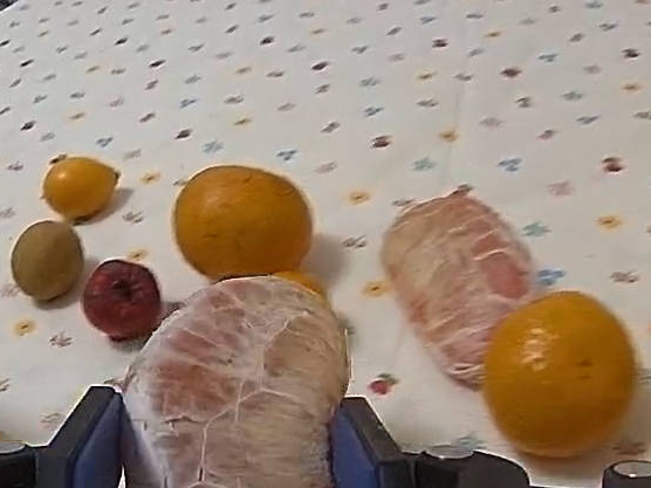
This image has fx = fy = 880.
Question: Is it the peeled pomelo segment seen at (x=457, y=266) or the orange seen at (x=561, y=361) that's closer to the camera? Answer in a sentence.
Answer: Depth-wise, of the peeled pomelo segment seen at (x=457, y=266) and the orange seen at (x=561, y=361), the nearer is the orange.

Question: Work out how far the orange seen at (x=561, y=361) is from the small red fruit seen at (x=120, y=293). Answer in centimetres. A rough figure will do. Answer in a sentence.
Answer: The Euclidean distance from the orange seen at (x=561, y=361) to the small red fruit seen at (x=120, y=293) measures 13 cm.

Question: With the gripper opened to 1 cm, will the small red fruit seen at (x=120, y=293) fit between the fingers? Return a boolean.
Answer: false

